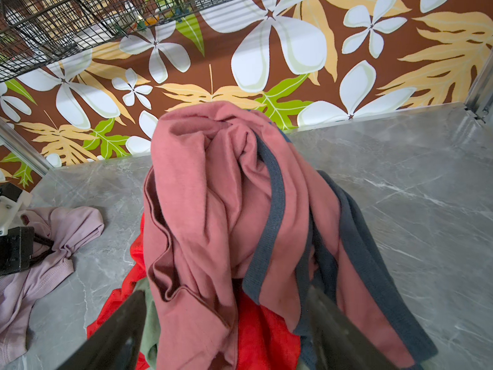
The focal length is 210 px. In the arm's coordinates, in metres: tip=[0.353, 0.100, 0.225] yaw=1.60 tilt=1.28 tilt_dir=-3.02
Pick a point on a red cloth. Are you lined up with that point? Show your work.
Red cloth: at (267, 345)
Spot straight below the gripper: (266, 354)
Offset right in the picture ≈ 0.001 m
Offset up in the picture ≈ 0.007 m
Picture right, in the arm's axes = (cos(yaw), sin(yaw)) = (cos(1.60), sin(1.60)) = (-0.029, 1.000)
Picture up, in the arm's axes = (-sin(yaw), cos(yaw)) = (-1.000, -0.029)
Move = offset right × picture right + offset up × picture up = 0.001 × (-0.029, 1.000) + 0.007 × (-1.000, -0.029) = (-0.007, 0.001) m
New position = tip + move = (0.353, 0.100) + (-0.007, 0.001) = (0.346, 0.101) m
Distance to move = √((-0.007)² + 0.001²) = 0.007 m
Lined up (within 0.02 m)? 0.007 < 0.02, so yes
